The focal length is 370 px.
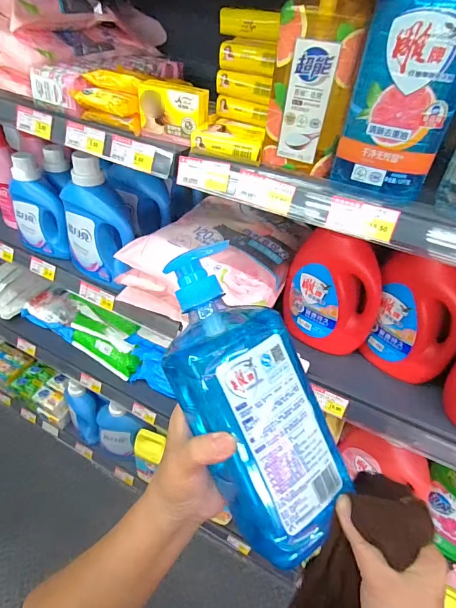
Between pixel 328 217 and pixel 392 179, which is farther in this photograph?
pixel 328 217

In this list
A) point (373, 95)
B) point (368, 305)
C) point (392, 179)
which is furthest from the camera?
point (368, 305)

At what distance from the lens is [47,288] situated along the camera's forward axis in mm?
1289

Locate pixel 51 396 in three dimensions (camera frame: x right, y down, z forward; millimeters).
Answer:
(-674, 352, 1398)

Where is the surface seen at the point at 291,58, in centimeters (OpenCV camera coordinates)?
(7.1, -27.4, 40.8)

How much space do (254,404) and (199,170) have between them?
365 mm

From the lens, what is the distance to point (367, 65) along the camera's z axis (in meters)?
0.367

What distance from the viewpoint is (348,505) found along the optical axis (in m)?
0.264

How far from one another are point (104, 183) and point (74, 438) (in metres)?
1.089

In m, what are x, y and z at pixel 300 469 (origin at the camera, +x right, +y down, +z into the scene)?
(0.053, 0.120, 0.265)

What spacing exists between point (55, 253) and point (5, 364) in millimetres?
854

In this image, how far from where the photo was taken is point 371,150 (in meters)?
0.402

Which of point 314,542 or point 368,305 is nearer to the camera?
point 314,542

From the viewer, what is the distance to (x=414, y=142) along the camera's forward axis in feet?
1.259

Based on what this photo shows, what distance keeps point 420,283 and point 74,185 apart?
0.673m

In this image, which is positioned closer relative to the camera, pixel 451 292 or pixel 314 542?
pixel 314 542

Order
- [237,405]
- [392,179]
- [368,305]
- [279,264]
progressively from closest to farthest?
1. [237,405]
2. [392,179]
3. [368,305]
4. [279,264]

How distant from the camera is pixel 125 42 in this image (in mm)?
771

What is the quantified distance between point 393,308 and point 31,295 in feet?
3.824

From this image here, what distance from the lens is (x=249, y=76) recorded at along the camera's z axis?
49.9 cm

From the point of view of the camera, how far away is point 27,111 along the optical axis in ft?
2.059

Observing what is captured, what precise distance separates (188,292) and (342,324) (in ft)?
1.552

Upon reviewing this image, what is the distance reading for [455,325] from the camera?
577 millimetres
